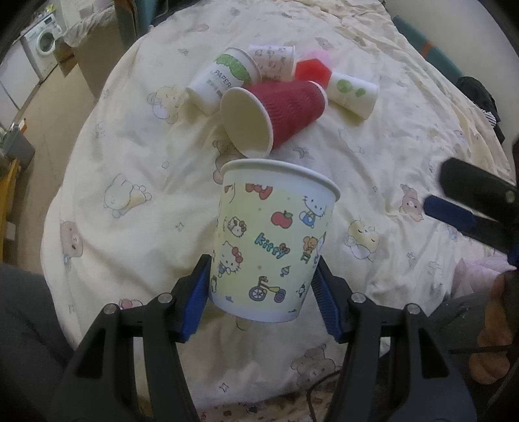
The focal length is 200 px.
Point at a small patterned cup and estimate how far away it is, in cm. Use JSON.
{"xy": [276, 60], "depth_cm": 24.0}
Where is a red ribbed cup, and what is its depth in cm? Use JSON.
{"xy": [276, 114], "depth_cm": 17.9}
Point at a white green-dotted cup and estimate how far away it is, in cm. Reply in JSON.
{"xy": [353, 92], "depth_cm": 25.3}
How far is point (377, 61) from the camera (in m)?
0.395
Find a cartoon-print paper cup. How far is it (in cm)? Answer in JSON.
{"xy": [269, 240], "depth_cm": 8.4}
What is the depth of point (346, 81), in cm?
25.2
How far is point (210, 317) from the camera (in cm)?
15.5
